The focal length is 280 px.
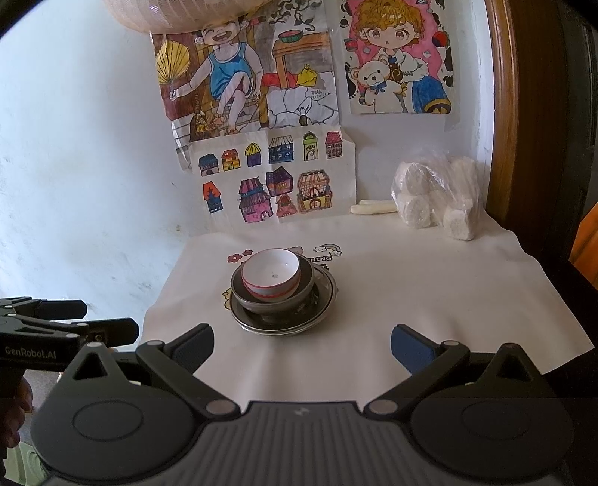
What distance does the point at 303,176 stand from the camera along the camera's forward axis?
0.624 meters

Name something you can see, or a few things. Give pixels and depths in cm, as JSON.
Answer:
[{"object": "round metal plate", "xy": [321, 299], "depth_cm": 41.2}, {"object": "grey metal bowl", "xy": [261, 306], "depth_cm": 37.3}, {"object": "white printed cloth", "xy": [430, 299], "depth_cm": 40.9}]

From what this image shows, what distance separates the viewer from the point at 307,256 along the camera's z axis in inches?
21.84

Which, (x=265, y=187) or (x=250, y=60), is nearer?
(x=250, y=60)

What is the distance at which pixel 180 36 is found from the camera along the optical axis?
1.342ft

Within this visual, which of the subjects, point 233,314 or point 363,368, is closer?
point 363,368

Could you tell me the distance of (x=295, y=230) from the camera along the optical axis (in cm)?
63.8

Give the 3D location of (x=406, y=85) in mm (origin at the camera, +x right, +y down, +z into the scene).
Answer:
(235, -388, 503)

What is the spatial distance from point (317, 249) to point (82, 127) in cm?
69.2

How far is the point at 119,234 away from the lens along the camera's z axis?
2.240ft

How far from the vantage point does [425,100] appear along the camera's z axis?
52.1 centimetres

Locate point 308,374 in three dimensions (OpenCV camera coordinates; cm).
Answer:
(0.8, 15.2, 34.1)

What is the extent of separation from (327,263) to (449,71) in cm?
54.0

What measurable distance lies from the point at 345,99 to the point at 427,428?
61.6 centimetres

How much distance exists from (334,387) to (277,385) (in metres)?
0.073

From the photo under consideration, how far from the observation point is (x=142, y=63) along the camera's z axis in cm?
43.2

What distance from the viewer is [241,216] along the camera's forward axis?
674 mm

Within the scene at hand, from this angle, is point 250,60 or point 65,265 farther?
point 65,265
